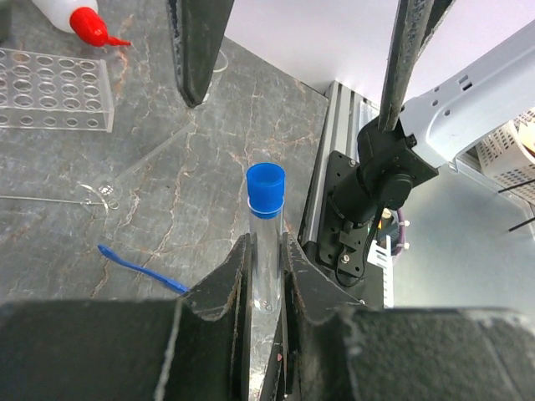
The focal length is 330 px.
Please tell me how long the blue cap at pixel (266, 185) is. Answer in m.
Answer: I'd put the blue cap at pixel (266, 185) at 0.019 meters.
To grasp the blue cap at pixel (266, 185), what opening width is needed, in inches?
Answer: Roughly 0.5 inches.
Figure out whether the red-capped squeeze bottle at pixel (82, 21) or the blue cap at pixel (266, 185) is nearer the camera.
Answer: The blue cap sits closer.
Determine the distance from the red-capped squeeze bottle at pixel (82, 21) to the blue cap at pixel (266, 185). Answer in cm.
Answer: approx 39.8 centimeters
